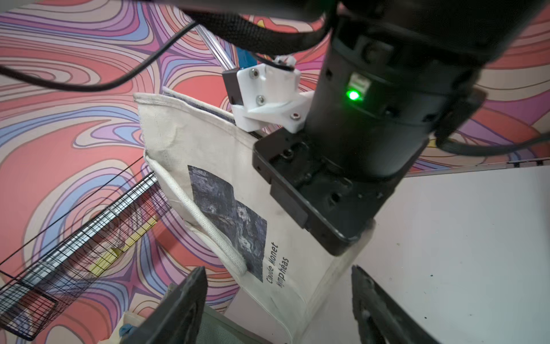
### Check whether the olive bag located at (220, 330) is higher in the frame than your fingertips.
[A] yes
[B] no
B

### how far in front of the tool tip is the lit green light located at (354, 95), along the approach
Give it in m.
0.017 m.

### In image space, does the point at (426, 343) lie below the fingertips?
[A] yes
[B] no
A

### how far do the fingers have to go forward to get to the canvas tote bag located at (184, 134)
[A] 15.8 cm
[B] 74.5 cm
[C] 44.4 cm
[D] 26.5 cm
A

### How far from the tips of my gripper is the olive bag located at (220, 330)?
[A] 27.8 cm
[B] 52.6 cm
A

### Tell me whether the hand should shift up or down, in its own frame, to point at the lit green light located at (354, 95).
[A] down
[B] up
B

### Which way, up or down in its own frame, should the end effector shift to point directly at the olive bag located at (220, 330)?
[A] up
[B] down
B

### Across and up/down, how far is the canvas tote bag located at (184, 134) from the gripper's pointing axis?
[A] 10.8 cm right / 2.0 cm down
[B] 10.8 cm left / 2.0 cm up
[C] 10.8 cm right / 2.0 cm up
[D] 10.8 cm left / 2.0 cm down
B

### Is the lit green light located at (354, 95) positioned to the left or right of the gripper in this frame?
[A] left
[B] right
B

